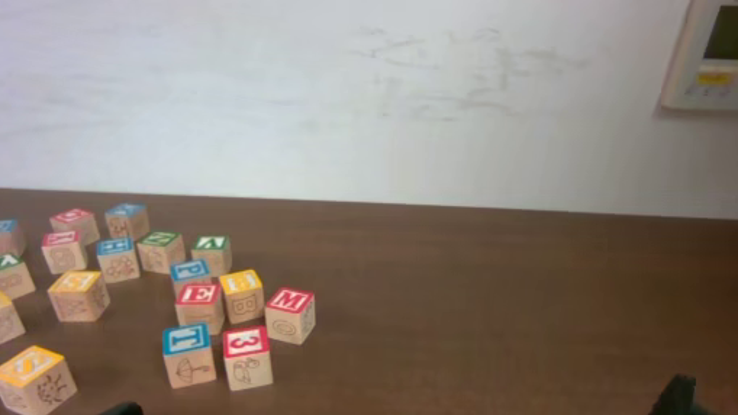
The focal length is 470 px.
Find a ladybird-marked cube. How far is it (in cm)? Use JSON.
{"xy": [32, 379], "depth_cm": 29.3}
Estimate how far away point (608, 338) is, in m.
0.399
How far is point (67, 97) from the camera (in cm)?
57.4
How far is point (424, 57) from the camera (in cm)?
54.4
